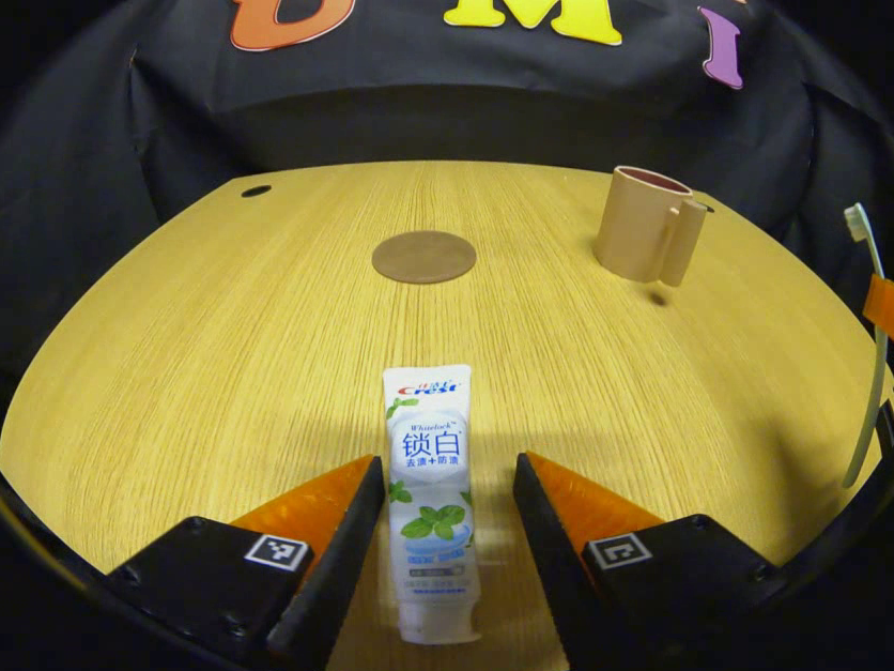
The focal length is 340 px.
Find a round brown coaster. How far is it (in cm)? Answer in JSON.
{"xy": [421, 256], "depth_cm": 28.6}
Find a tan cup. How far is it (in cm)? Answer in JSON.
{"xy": [654, 216], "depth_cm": 21.8}
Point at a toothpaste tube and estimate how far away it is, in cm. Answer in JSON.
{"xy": [436, 580], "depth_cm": 10.0}
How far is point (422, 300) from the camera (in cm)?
24.2
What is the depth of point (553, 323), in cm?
22.5
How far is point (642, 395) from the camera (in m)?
0.178
